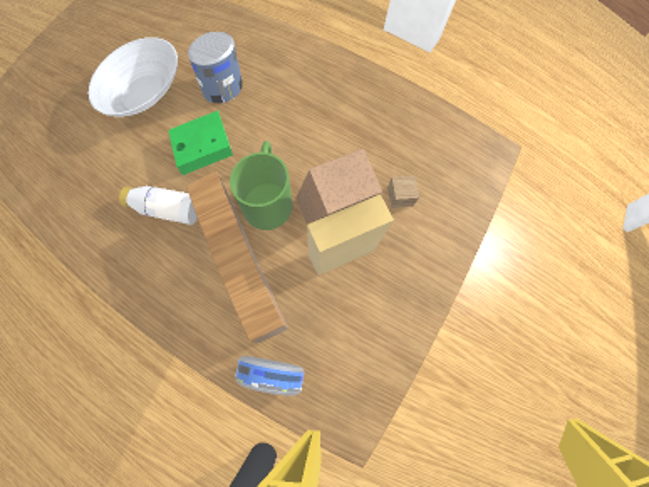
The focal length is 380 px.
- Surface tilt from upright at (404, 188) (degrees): 89
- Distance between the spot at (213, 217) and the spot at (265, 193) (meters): 0.124
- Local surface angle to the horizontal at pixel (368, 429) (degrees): 0
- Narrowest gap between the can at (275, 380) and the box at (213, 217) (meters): 0.021
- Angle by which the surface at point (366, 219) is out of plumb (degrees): 89
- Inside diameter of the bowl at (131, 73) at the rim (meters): 0.168
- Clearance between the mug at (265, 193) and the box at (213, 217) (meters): 0.009
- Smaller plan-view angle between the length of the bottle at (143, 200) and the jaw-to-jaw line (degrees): 8
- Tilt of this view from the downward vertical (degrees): 15
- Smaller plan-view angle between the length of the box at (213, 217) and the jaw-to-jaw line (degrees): 61
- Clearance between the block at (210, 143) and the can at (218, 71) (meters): 0.034
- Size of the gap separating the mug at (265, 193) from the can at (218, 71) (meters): 0.143
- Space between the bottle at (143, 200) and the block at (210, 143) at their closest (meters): 0.036
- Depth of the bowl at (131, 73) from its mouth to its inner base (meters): 0.057
